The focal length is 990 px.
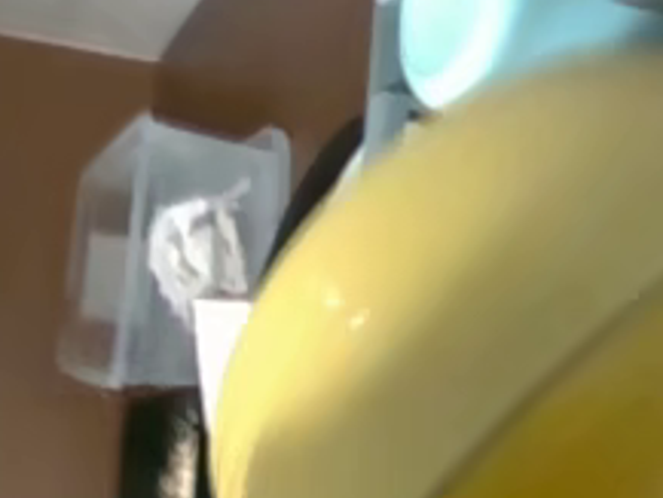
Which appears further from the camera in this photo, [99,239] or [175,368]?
[99,239]

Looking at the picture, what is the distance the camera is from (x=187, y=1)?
1.028 meters

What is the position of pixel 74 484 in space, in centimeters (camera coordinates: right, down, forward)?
(-29.2, 26.8, 110.2)

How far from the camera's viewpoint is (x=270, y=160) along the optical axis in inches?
27.83

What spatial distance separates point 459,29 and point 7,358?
0.947 m

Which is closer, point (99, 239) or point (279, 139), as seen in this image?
point (279, 139)

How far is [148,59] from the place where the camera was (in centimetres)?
119.2

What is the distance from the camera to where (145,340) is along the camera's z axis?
2.100 feet

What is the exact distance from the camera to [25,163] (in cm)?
113.0

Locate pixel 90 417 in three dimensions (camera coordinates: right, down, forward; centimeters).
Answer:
(-27.9, 19.4, 112.0)

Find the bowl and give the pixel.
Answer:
[643,352]

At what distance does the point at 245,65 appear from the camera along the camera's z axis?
828 millimetres

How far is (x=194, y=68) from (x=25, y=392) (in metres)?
0.411

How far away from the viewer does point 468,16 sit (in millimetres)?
242

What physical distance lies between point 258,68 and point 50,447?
54.1 cm

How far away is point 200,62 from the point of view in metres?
0.985

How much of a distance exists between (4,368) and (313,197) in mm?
622
